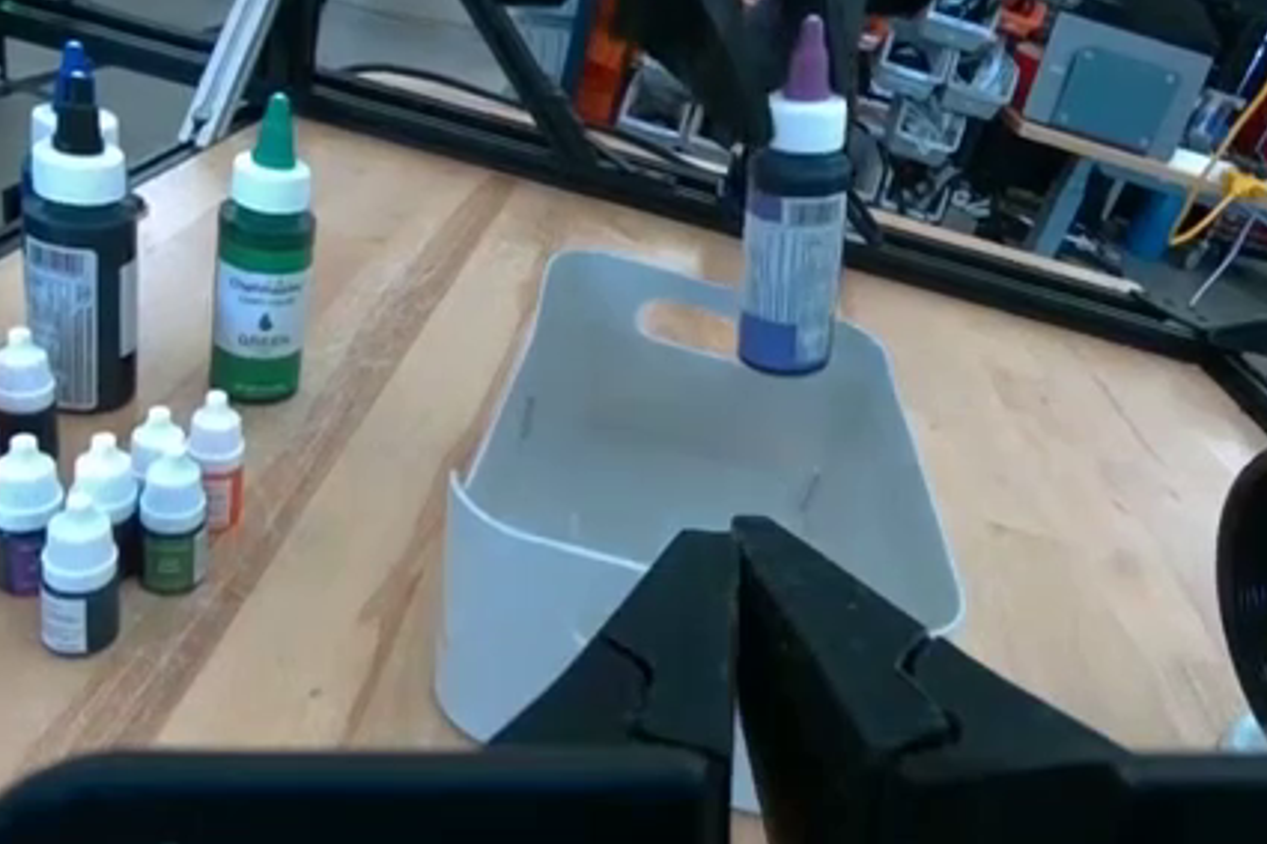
> If a robot that mixes up left and right were told to grab the one on the left in this view, which of the purple-tipped bottle at (800, 168) or the green-tipped bottle at (263, 246) would it grab?
The purple-tipped bottle.
> Would the green-tipped bottle at (263, 246) be on the right or left hand side of a person facing the camera head-on?
Right.
